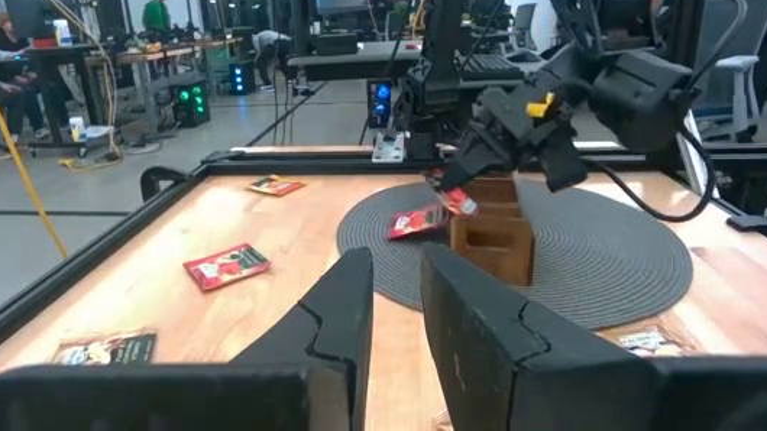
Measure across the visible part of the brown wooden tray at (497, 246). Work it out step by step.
True size ≈ 7.4 cm
Edges: (449, 229), (531, 229)
Size in pixels = 531 - 449 = 82 px
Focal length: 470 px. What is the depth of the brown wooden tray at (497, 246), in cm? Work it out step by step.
Depth = focal length × true size / size in pixels = 470 × 7.4 / 82 = 42.4 cm
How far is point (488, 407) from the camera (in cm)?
6.6
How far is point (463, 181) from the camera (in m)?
0.47
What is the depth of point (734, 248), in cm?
47.3
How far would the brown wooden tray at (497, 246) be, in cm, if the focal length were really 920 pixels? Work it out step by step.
Depth = focal length × true size / size in pixels = 920 × 7.4 / 82 = 83.0 cm
